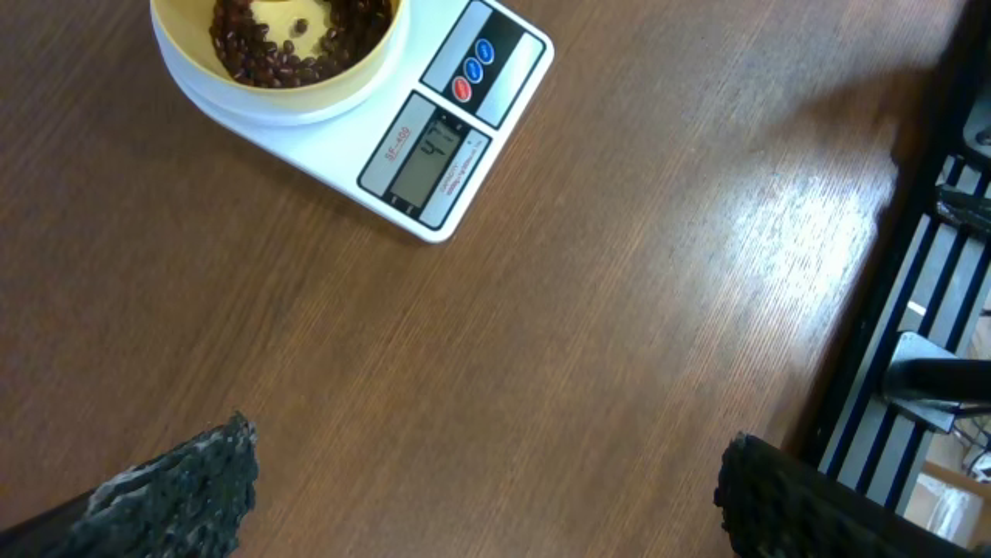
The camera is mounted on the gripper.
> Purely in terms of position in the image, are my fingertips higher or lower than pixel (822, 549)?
Higher.
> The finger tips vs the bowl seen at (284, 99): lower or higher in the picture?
Lower.
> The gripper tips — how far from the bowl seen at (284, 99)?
8.6 inches.
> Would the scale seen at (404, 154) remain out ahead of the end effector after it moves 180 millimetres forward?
Yes.
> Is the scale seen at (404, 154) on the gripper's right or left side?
Left.
